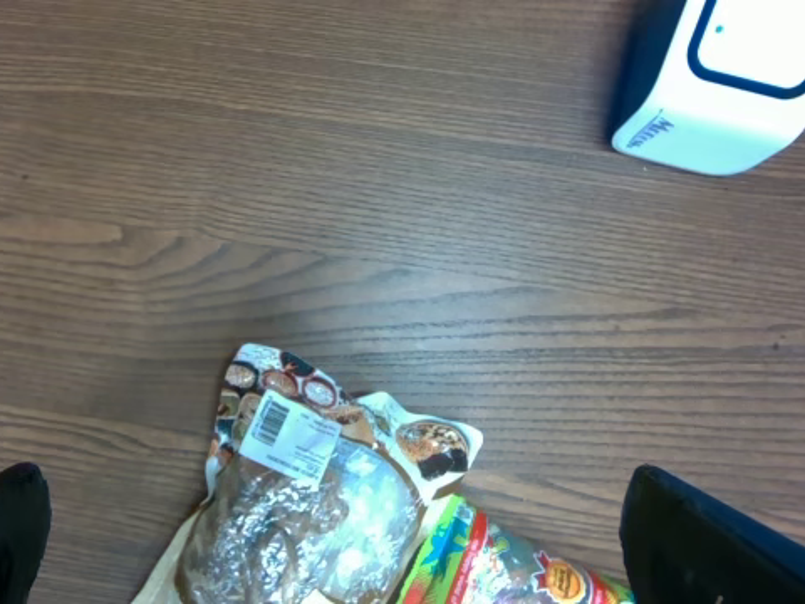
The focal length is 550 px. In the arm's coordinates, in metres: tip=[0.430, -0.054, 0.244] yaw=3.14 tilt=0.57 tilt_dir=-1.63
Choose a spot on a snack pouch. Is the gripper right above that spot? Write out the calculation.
Snack pouch: at (337, 468)
Spot straight below the gripper: (314, 404)
Offset right in the picture ≈ 0.014 m
Offset up in the picture ≈ -0.036 m
Picture right, in the arm's axes = (cos(yaw), sin(yaw)) = (cos(3.14), sin(3.14)) = (-1.000, 0.002)
Picture up, in the arm's axes = (-sin(yaw), cos(yaw)) = (-0.002, -1.000)
Move = offset right · picture right + offset up · picture up = 0.014 · (-1.000, 0.002) + (-0.036) · (-0.002, -1.000) = (-0.014, 0.036) m
Target = tip + move = (0.430, -0.054) + (-0.014, 0.036) = (0.416, -0.018) m
Distance to move = √((-0.014)² + 0.036²) = 0.039 m
Lined up (within 0.02 m)? 0.039 ≥ 0.02, so no
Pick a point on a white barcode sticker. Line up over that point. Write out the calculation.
White barcode sticker: at (289, 442)
Spot straight below the gripper: (314, 404)
Offset right in the picture ≈ -0.014 m
Offset up in the picture ≈ -0.021 m
Picture right, in the arm's axes = (cos(yaw), sin(yaw)) = (cos(3.14), sin(3.14)) = (-1.000, 0.002)
Picture up, in the arm's axes = (-sin(yaw), cos(yaw)) = (-0.002, -1.000)
Move = offset right · picture right + offset up · picture up = -0.014 · (-1.000, 0.002) + (-0.021) · (-0.002, -1.000) = (0.014, 0.021) m
Target = tip + move = (0.430, -0.054) + (0.014, 0.021) = (0.444, -0.033) m
Distance to move = √(0.014² + 0.021²) = 0.025 m
Lined up before the move (within 0.02 m)? 0.025 ≥ 0.02, so no
